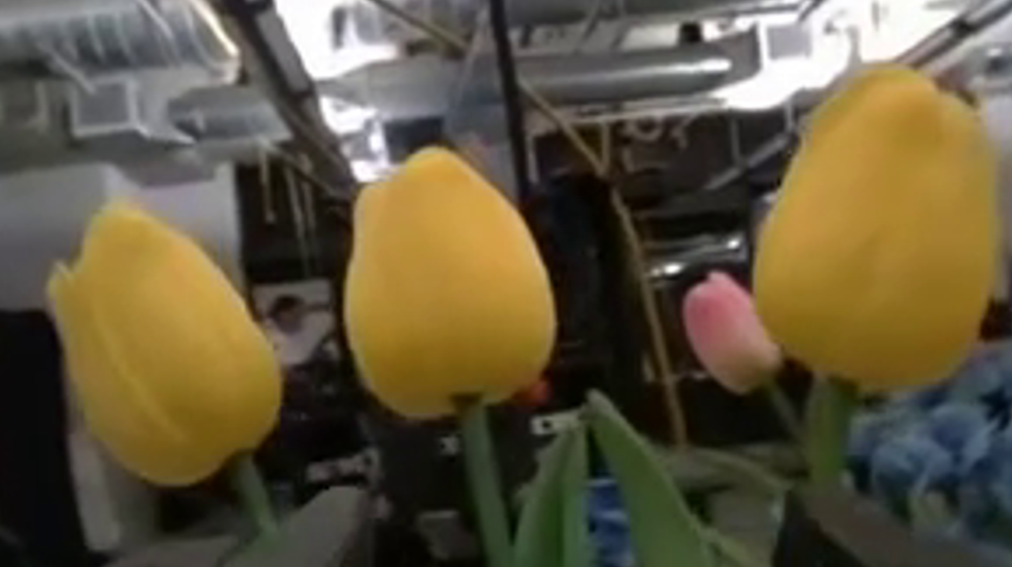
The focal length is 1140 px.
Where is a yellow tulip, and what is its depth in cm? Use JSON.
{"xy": [449, 295], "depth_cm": 19.0}
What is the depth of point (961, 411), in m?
0.321
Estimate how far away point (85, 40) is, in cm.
433.6
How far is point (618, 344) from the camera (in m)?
1.534
